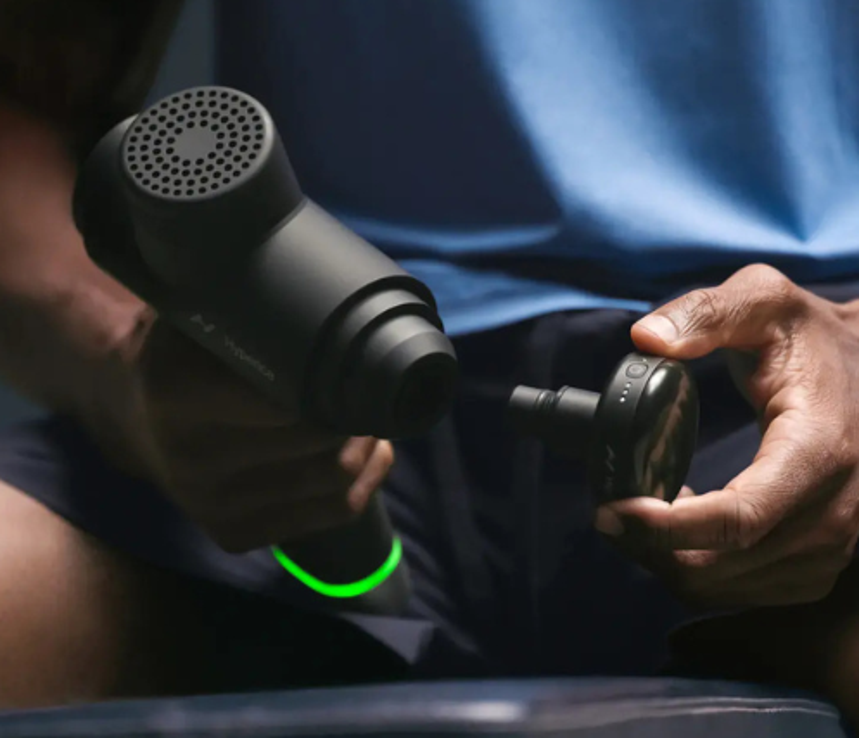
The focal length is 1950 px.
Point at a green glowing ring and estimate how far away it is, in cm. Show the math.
Location: (343, 588)
Endpoints: (289, 572), (393, 572)
Size in the image = 393 - 289 = 104 px
True size ~ 4.4 cm
Distance = focal length * true size / size in the image = 1950 * 4.4 / 104 = 82.5 cm
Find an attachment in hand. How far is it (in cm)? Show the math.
Location: (621, 427)
Endpoints: (510, 417), (697, 434)
Size in the image = sqrt((697 - 510)**2 + (434 - 417)**2) = 188 px
True size ~ 7.0 cm
Distance = focal length * true size / size in the image = 1950 * 7.0 / 188 = 72.6 cm
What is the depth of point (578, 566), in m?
0.881
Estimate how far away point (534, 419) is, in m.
0.756
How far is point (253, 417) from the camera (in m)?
0.741
